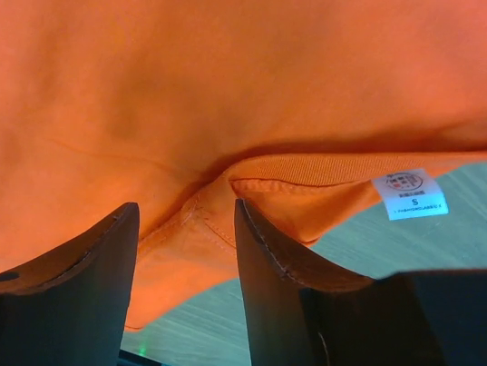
left or right of the gripper, the collar seen at (333,173)? Right
For alignment with the white size label seen at (410,192), what lateral step should the arm take? Right by 0.108 metres
Along the approach axis only, how far from the fingertips to the collar seen at (333,173)? Approximately 0.022 metres
Measured only along the gripper's pointing direction, how far away from the fingertips is the white size label seen at (410,192)? Approximately 0.018 metres
